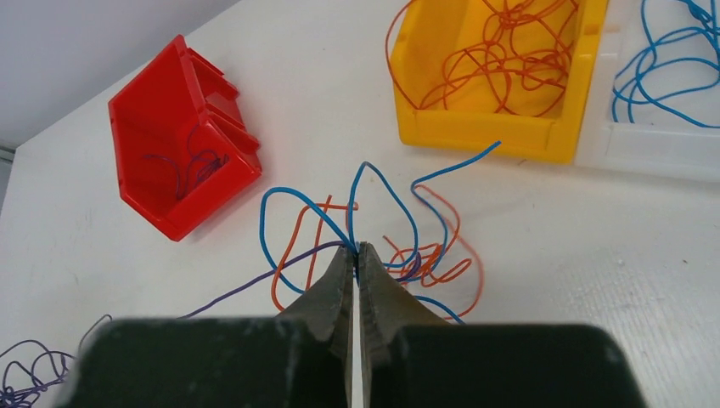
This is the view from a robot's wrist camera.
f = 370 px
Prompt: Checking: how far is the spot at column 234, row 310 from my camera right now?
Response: 34.7 cm

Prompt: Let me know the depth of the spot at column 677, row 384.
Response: 19.9 cm

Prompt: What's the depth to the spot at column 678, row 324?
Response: 20.5 cm

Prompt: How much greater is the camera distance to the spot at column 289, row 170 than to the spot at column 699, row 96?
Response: 14.0 cm

